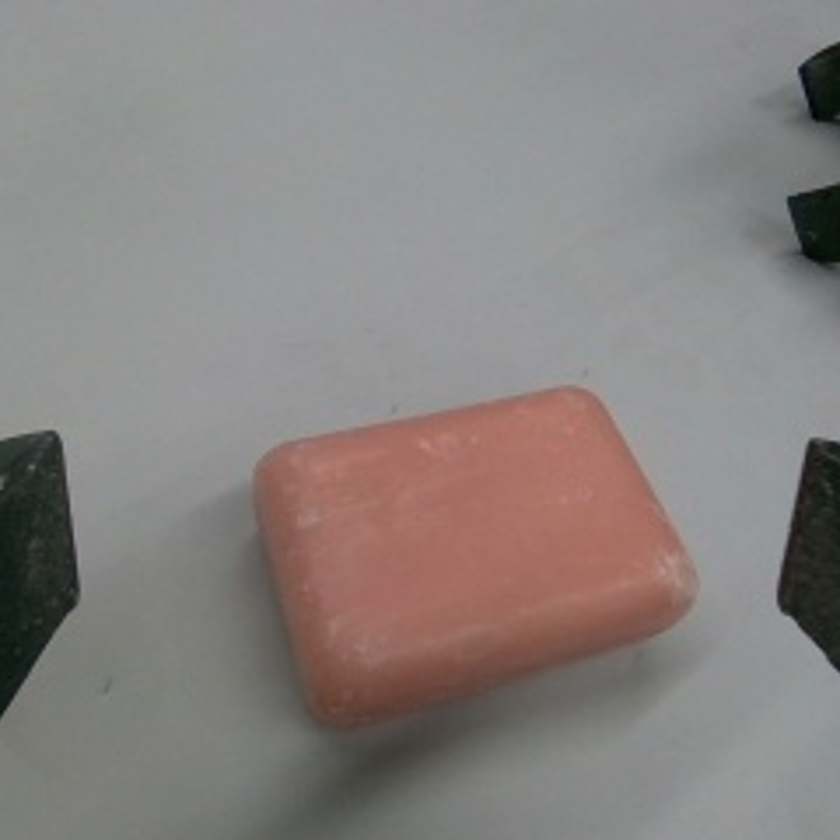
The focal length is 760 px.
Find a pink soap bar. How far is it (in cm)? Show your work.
Position in the image: (477, 551)
Endpoints: (282, 595), (657, 497)
Apparent size = √((657 - 282)² + (595 - 497)²) = 388 px
Real size ≈ 7.6 cm
Distance from the camera = focal length · real size / apparent size = 760 · 7.6 / 388 = 14.9 cm
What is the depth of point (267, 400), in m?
0.19
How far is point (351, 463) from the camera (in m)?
0.15
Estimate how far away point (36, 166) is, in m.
0.23
